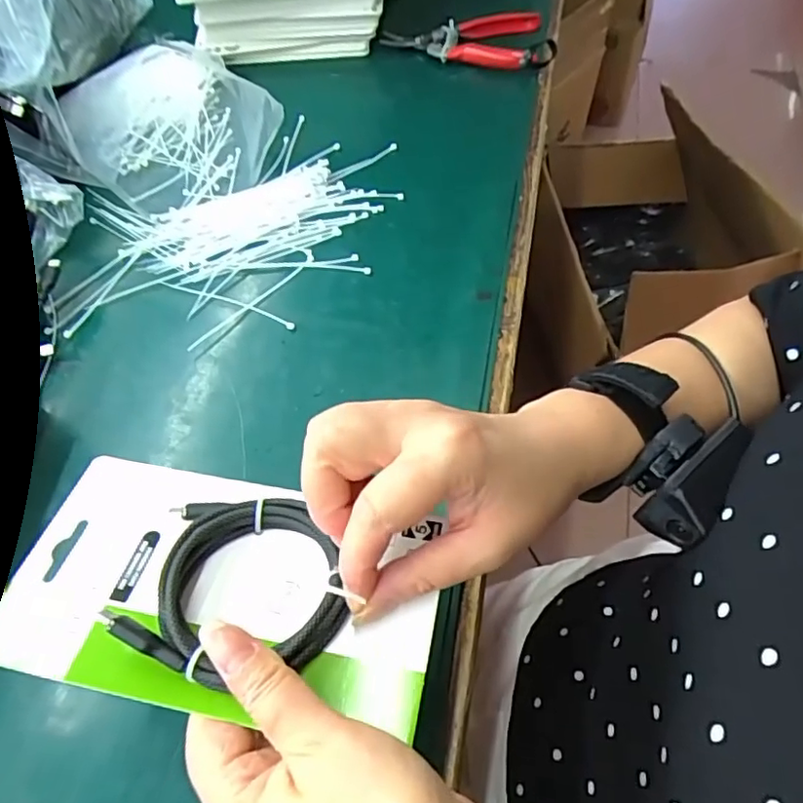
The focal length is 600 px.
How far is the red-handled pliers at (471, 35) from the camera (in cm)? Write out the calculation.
Edge pixels: (395, 48), (552, 39)
True size across the line of sight ≈ 16.3 cm
Size in pixels = √((552 - 395)² + (48 - 39)²) = 157 px
Depth = focal length × true size / size in pixels = 600 × 16.3 / 157 = 62.3 cm
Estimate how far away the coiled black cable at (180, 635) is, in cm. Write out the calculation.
Edge pixels: (100, 612), (350, 612)
True size across the line of sight ≈ 10.3 cm
Size in pixels = 350 - 100 = 250 px
Depth = focal length × true size / size in pixels = 600 × 10.3 / 250 = 24.7 cm
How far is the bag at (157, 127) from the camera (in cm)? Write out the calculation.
Edge pixels: (60, 115), (283, 115)
True size across the line of sight ≈ 19.7 cm
Size in pixels = 283 - 60 = 223 px
Depth = focal length × true size / size in pixels = 600 × 19.7 / 223 = 53.0 cm
